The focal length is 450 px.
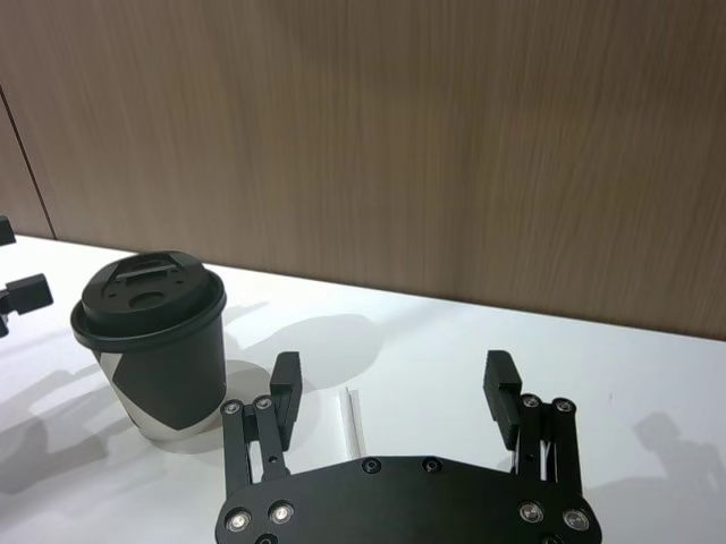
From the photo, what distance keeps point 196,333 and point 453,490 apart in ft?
0.614

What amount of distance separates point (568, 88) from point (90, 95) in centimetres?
43.5

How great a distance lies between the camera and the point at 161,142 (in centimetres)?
43.7

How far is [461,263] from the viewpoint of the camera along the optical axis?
0.400 metres

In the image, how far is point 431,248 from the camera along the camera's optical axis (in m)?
0.402

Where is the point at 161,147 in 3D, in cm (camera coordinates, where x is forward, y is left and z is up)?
(44.1, 20.0, 12.2)

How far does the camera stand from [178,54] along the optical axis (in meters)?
0.387

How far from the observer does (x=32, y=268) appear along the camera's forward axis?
501mm

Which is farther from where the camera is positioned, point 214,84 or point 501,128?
point 214,84

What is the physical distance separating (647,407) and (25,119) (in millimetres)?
644

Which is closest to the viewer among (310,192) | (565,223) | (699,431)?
(699,431)

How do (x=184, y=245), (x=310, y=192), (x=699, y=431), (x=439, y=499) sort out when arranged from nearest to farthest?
(x=439, y=499) < (x=699, y=431) < (x=310, y=192) < (x=184, y=245)

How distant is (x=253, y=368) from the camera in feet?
1.149

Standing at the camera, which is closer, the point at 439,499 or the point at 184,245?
the point at 439,499

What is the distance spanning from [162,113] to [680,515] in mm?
490

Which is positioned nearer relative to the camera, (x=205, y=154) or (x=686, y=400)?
(x=686, y=400)

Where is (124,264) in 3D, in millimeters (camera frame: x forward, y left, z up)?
(276, 149, 4)

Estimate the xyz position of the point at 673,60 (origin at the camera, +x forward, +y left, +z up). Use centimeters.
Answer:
(27.8, -19.4, 13.2)

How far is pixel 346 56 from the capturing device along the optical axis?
0.343m

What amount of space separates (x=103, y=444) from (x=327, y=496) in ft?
0.812

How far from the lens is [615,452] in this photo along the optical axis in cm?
27.1

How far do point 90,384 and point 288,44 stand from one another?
305 mm

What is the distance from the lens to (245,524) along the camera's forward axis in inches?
4.00
